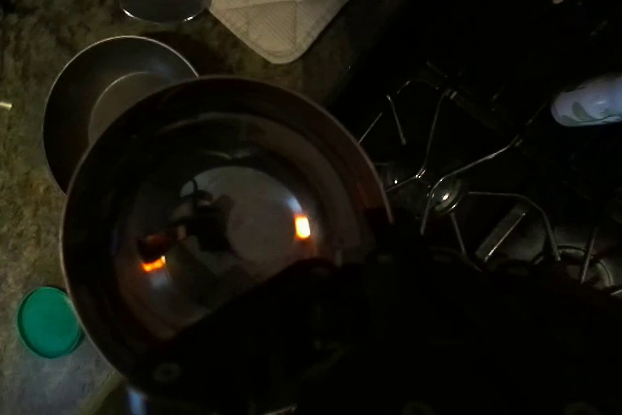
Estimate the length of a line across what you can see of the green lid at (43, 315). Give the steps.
True size ≈ 8.5 cm
Edges: (33, 290), (61, 356)
Size in the image = √((61 - 33)² + (356 - 290)²) = 72 px
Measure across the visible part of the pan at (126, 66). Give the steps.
True size ≈ 17.7 cm
Edges: (43, 145), (162, 43)
Size in the image = √((162 - 43)² + (145 - 43)²) = 157 px
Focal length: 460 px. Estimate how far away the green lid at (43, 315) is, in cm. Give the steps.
Depth = focal length · true size / size in the image = 460 · 8.5 / 72 = 54.3 cm
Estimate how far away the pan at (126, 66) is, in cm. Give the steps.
Depth = focal length · true size / size in the image = 460 · 17.7 / 157 = 51.9 cm
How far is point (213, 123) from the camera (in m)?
0.20
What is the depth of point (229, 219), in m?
0.21
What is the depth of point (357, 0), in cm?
47.9
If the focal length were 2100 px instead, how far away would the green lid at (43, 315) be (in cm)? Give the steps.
Depth = focal length · true size / size in the image = 2100 · 8.5 / 72 = 247.9 cm
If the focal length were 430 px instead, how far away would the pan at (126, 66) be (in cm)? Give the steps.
Depth = focal length · true size / size in the image = 430 · 17.7 / 157 = 48.5 cm
